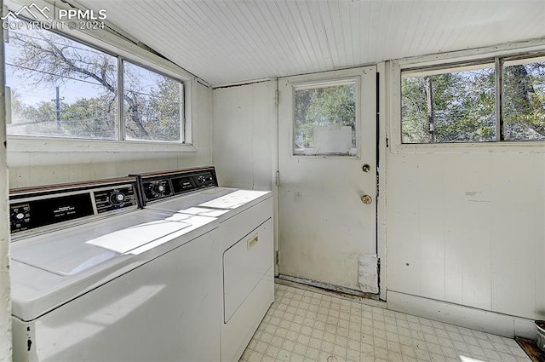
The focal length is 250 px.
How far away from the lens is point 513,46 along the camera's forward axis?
164cm

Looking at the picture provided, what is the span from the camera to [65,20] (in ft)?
4.18

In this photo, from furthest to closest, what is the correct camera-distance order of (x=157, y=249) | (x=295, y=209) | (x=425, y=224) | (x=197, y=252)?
(x=295, y=209) > (x=425, y=224) > (x=197, y=252) > (x=157, y=249)

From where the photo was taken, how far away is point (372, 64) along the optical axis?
200 centimetres

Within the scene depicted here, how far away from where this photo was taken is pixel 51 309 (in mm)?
570

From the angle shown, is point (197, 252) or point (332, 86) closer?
point (197, 252)

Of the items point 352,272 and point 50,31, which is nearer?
point 50,31

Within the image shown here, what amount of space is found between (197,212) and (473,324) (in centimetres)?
210

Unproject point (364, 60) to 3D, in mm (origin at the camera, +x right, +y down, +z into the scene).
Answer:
(720, -952, 1941)

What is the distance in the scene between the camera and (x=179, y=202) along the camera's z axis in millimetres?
1586

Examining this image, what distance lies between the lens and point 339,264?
2.18m

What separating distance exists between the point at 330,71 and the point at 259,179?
117cm

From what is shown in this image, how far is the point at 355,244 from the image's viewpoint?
2.11 metres

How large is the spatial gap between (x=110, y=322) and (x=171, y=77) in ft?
6.33

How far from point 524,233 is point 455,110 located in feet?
3.14

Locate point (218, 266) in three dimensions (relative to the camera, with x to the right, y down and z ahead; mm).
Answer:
(-270, 425, 1232)

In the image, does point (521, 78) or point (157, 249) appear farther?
point (521, 78)

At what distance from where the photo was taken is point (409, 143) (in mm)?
1941

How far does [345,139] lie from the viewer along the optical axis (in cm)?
213

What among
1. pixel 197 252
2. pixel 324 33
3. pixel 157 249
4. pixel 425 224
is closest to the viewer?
pixel 157 249

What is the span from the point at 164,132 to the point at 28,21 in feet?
3.17

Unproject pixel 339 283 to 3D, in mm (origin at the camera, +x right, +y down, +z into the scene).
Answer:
(594, 908, 2191)

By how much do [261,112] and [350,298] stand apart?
186 cm
